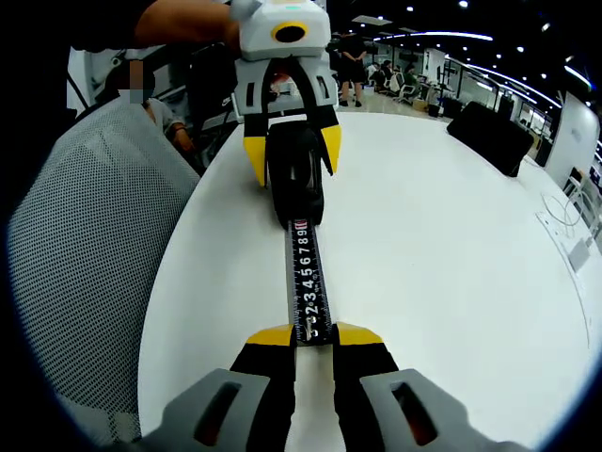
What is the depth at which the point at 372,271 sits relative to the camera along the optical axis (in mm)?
153

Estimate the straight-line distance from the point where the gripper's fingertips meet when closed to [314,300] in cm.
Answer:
1.6

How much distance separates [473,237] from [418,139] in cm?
27.3

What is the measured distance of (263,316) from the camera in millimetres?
132

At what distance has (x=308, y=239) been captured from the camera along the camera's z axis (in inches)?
6.39

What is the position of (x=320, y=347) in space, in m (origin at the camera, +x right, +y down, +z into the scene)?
(0.007, 0.075, 0.114)

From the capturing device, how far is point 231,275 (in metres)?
0.157

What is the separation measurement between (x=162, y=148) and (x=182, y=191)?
77mm

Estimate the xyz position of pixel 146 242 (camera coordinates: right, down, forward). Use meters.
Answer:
(-0.192, 0.013, 0.178)

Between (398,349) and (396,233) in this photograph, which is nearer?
(398,349)

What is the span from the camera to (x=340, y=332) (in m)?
0.094

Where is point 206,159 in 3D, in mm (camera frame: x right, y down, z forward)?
(-670, -468, 1124)

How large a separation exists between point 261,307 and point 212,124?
99.7 centimetres

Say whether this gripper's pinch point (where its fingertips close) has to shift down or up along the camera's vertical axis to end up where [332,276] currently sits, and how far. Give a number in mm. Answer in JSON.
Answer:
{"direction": "up", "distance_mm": 27}

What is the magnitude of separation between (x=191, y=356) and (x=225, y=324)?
0.040m

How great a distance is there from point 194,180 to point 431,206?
33.8cm

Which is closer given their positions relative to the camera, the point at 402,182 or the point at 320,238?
the point at 320,238

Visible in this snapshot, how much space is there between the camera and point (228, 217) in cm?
20.6

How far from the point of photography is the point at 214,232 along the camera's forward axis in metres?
0.192

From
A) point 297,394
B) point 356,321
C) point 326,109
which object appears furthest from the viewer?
point 326,109

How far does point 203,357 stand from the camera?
109 millimetres

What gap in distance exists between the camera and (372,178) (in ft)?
0.795

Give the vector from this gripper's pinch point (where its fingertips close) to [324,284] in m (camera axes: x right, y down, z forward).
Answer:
(0.006, -0.025, 0.009)

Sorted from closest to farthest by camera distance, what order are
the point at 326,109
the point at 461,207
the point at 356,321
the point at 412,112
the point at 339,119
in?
1. the point at 356,321
2. the point at 326,109
3. the point at 461,207
4. the point at 339,119
5. the point at 412,112

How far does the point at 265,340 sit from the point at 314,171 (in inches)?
4.95

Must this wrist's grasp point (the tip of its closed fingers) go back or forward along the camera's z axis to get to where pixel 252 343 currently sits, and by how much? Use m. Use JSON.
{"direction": "back", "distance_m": 0.045}
